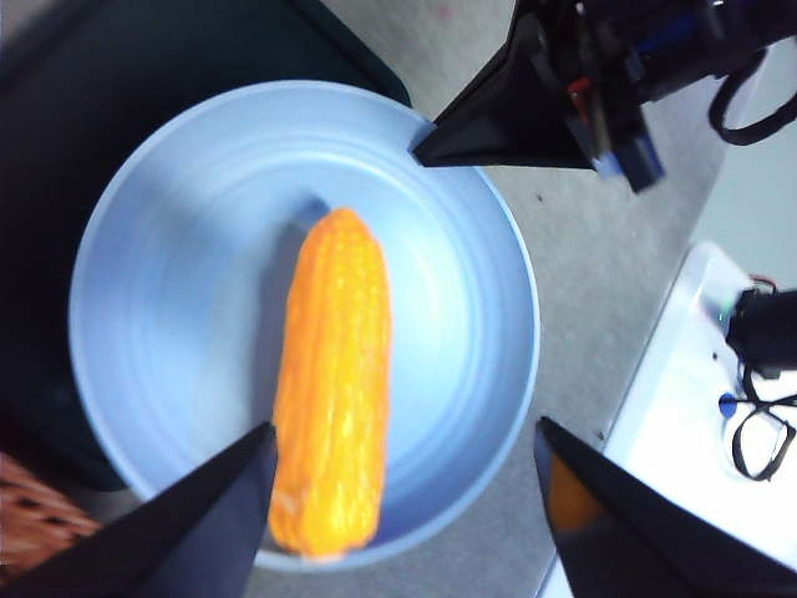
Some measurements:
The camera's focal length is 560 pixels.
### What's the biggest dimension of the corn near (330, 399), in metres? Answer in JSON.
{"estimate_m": 0.141}

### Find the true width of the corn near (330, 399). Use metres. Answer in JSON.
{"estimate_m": 0.045}

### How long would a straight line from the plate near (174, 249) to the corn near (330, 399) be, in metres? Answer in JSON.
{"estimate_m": 0.098}

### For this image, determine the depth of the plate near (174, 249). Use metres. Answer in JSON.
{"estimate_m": 0.247}

